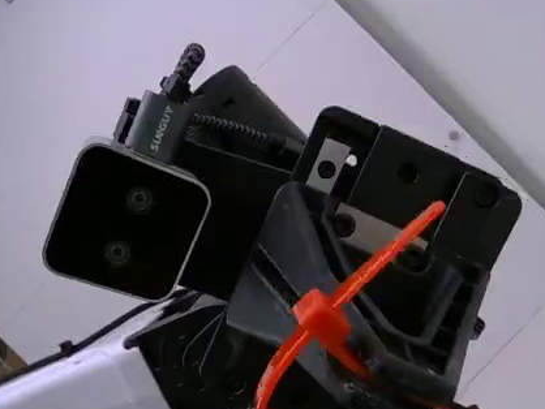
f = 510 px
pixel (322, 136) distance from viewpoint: 16.8 cm
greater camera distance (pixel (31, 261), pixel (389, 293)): pixel (31, 261)
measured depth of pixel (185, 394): 24.6 cm
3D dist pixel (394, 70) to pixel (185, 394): 71.8 cm
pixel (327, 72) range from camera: 84.1 cm
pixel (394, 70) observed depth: 84.8 cm
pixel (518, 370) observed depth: 74.5 cm
